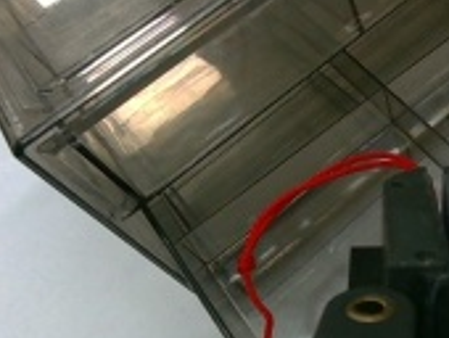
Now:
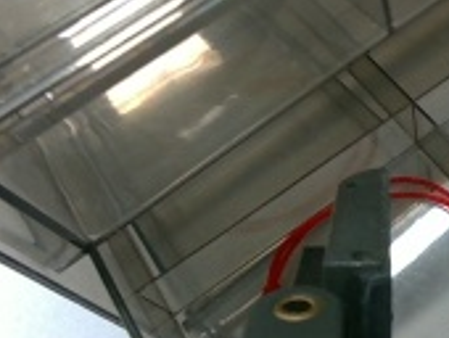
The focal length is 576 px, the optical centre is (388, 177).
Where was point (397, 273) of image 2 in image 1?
hidden
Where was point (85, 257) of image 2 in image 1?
[139, 211]
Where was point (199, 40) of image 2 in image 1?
[215, 46]
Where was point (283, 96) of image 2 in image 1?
[282, 84]
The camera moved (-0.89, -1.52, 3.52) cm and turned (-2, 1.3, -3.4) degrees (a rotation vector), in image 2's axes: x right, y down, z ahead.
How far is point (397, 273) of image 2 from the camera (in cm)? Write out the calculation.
Same point in image 1: hidden, so can't triangulate
Depth ≈ 16.9 cm
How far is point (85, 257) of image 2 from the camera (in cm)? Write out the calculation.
Same point in image 1: (139, 211)
Lens distortion: small
With the camera's turn undone = (139, 211) rotated by (2, -1.3, 3.4) degrees = (123, 176)
Disparity in y = 176 − 257 = -81 px
Pixels from centre = 176 − 177 = -1 px
Depth = (focal length × move down − pixels from centre × move ahead) / disparity = (576 × (-1.52) − (-1) × 3.52) / (-81) = (-875.52 − (-3.52)) / (-81) = -872 / (-81) = 10.8 cm
